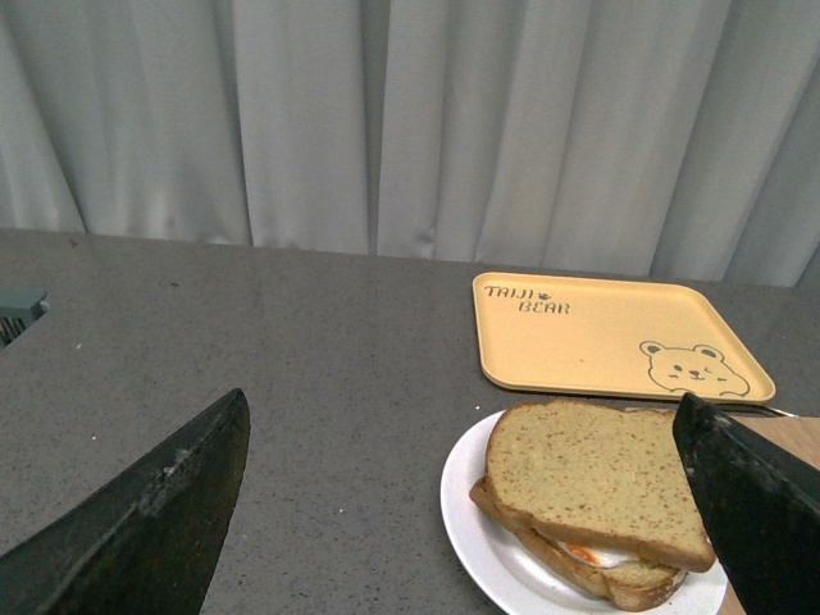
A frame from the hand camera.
How far is the plate seen at (x=519, y=583) laterally from where the fingertips are? Tell me briefly.
Roughly 2.4 inches right for the plate seen at (x=519, y=583).

how far is the plate seen at (x=519, y=583) in front of gripper along the direction its pointing
Tell me briefly.
Estimated 4.6 inches.

Measure how far the plate seen at (x=519, y=583) sits above or below the gripper's centerline in the wrist view. Tell me briefly.
Moving 9.7 inches down aligns it.

